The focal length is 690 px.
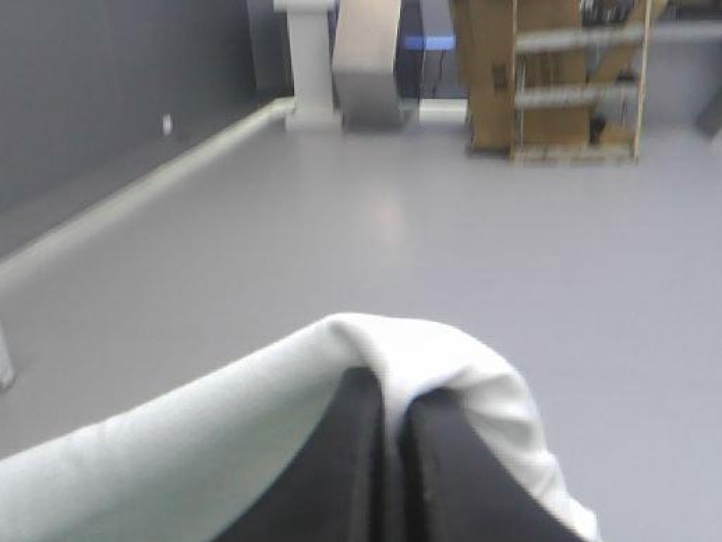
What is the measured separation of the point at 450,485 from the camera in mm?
82

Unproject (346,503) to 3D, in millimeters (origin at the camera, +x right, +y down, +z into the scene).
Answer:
(-2, 26, 79)

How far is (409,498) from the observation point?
3.94 inches

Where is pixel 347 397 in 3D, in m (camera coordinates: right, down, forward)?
(-0.002, 0.019, 0.105)

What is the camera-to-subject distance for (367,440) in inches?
3.70

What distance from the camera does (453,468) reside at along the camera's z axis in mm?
86

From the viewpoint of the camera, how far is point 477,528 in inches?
2.88

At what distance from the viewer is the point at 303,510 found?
0.255 ft

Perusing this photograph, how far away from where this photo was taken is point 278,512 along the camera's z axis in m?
0.08

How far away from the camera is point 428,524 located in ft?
0.25

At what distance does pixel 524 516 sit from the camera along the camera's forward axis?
0.248 ft
